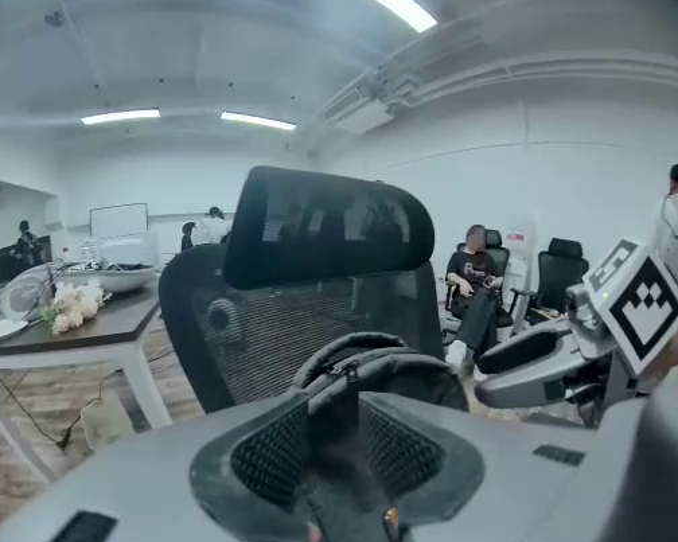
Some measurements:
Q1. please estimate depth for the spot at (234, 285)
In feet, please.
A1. 0.7

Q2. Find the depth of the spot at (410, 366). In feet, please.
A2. 0.7

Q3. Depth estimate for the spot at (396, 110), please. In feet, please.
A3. 9.3

